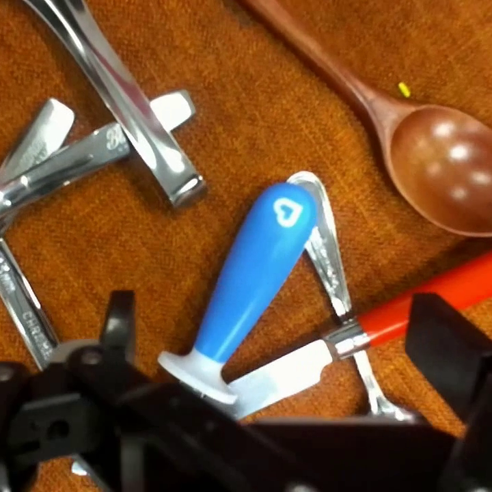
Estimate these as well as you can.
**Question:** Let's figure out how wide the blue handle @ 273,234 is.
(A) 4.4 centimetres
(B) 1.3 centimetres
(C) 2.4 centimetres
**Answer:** (C)

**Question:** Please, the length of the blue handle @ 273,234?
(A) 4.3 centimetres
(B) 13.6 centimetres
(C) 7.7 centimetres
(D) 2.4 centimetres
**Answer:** (C)

